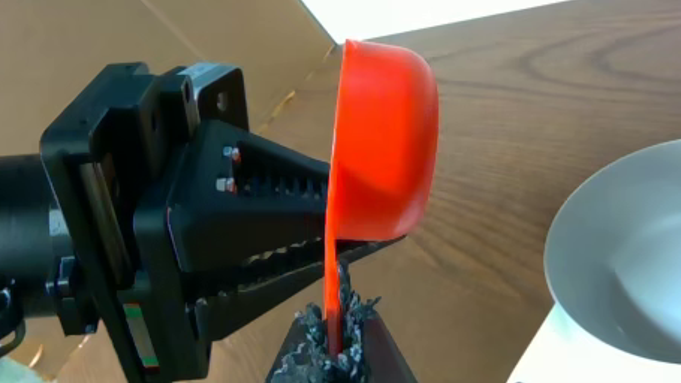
**how far apart pixel column 135, row 42 and pixel column 68, row 313
Answer in mm.**
763 mm.

**Say which is more distant from the camera: pixel column 322, row 106 or pixel column 130, row 228.**
Pixel column 322, row 106.

**Compare the depth of pixel column 20, row 168 and pixel column 336, row 374. Which is farther?**
Pixel column 20, row 168.

**Please tell me whether pixel column 68, row 313 or pixel column 135, row 42 is farther from the camera.**
Pixel column 135, row 42.

**Pixel column 395, row 114 is how far from the camera, in mm?**
101 mm.

**how far apart pixel column 322, row 106 and pixel column 20, row 168
Answer in mm.**
684 mm.

